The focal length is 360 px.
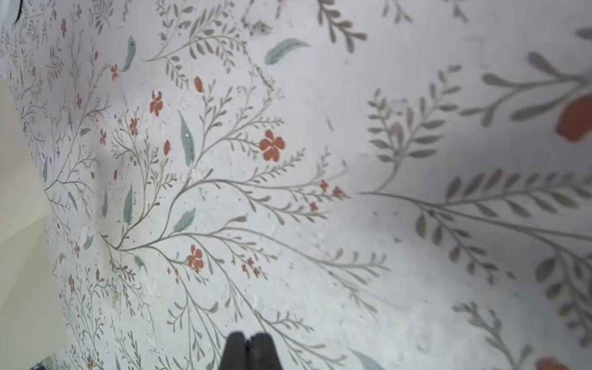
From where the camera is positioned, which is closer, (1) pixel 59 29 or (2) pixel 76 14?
(2) pixel 76 14

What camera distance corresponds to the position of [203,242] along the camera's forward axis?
0.657ft

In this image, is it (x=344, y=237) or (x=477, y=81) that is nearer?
(x=477, y=81)

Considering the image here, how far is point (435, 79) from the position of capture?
0.113 meters

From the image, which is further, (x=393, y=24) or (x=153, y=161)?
(x=153, y=161)

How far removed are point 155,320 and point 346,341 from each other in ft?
0.519

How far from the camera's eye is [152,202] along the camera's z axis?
233mm

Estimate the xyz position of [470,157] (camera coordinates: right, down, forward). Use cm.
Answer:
(5.0, -0.8, 11.0)

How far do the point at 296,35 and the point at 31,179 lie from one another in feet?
0.740

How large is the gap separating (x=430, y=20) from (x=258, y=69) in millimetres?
75

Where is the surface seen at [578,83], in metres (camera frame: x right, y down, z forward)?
(0.068, -0.024, 0.093)

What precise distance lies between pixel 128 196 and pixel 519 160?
241 mm

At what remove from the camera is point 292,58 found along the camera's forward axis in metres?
0.146

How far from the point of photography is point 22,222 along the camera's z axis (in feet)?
0.773

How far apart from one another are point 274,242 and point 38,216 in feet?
0.646

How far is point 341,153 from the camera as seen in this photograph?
0.137 meters

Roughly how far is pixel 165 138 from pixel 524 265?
0.612 ft

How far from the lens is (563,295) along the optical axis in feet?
0.334

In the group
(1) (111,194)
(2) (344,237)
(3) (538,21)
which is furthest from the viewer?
(1) (111,194)

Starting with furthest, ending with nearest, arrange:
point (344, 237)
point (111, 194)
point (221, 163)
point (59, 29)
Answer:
point (59, 29), point (111, 194), point (221, 163), point (344, 237)

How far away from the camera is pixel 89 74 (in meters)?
0.287

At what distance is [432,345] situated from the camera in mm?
125

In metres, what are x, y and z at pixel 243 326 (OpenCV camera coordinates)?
(-0.028, 0.067, 0.185)
